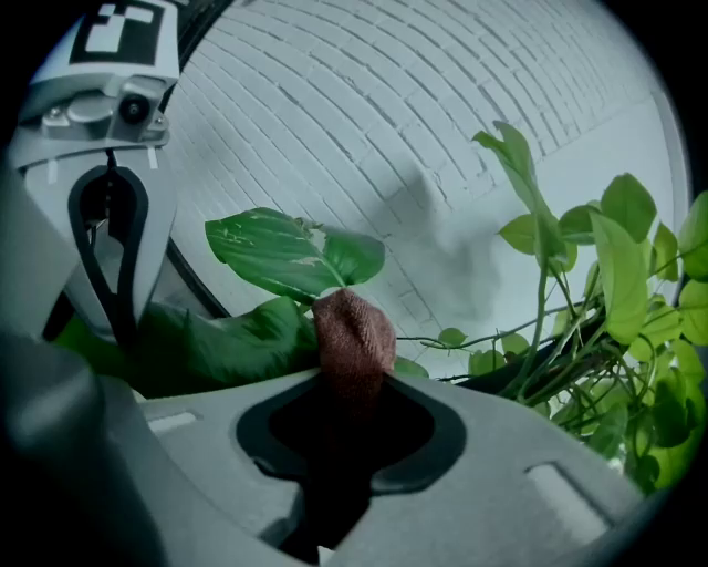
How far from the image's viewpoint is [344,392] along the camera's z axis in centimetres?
8.3

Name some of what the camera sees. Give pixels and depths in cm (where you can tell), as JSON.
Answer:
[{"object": "dark green leaf", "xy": [211, 343]}, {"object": "brown cloth", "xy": [354, 331], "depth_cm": 9.6}]

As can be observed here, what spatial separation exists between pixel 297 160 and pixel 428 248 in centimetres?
43.1

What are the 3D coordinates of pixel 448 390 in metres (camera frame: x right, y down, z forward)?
(0.043, 0.050, 0.064)

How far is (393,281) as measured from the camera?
0.487 m

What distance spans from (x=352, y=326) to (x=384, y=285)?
0.412 m

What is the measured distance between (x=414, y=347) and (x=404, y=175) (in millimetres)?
560

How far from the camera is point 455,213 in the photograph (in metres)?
0.358

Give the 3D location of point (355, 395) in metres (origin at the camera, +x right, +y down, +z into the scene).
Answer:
(0.000, 0.063, 0.083)

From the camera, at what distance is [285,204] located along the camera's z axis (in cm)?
45.0

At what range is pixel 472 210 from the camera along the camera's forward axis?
0.343 meters

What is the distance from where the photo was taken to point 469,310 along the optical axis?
1.500ft

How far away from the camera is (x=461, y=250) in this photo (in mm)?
393

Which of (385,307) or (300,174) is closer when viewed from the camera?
(300,174)

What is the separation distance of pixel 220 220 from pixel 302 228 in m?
0.107

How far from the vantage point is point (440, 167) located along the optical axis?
32.0 cm

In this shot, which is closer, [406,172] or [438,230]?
[406,172]

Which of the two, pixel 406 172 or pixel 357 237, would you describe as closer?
pixel 357 237
